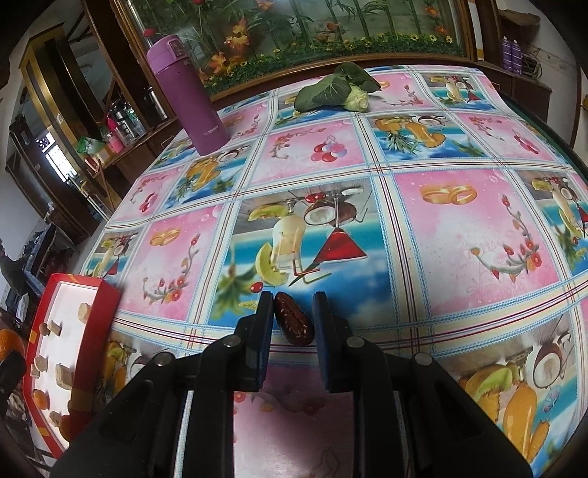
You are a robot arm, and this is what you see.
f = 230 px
In the real world, the longest dimension of the dark red date is about 3 centimeters.
Checking the fruit-print tablecloth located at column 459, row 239 against the red box, the one with less depth is the fruit-print tablecloth.
Relative to the camera, the dark red date sits at a depth of 12 centimeters.
